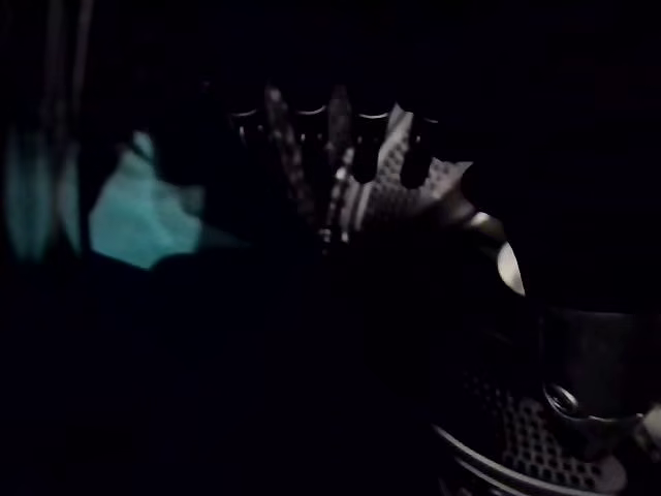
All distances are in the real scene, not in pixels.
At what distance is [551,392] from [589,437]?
0.012m

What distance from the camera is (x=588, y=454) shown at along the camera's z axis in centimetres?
6.7

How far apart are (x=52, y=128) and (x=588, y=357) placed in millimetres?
188

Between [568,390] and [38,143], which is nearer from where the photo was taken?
[568,390]

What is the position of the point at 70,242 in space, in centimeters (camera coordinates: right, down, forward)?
(-12.5, -0.6, 14.4)

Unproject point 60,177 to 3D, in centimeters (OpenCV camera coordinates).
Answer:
(-11.9, -3.4, 13.2)

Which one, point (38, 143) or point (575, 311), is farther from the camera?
point (38, 143)

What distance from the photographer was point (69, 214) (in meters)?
0.141

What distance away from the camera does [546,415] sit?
0.065m

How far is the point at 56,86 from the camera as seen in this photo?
12.0 cm

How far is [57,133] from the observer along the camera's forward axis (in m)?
0.125

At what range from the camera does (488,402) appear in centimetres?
34.7

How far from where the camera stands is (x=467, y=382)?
1.192ft

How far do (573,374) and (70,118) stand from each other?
0.608 ft

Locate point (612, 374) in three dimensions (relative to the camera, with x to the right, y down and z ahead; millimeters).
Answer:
(50, 22, 56)

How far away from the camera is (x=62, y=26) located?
109 millimetres

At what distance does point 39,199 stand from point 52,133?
0.028 metres

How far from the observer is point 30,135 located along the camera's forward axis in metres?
0.120

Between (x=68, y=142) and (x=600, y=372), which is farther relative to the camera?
(x=68, y=142)
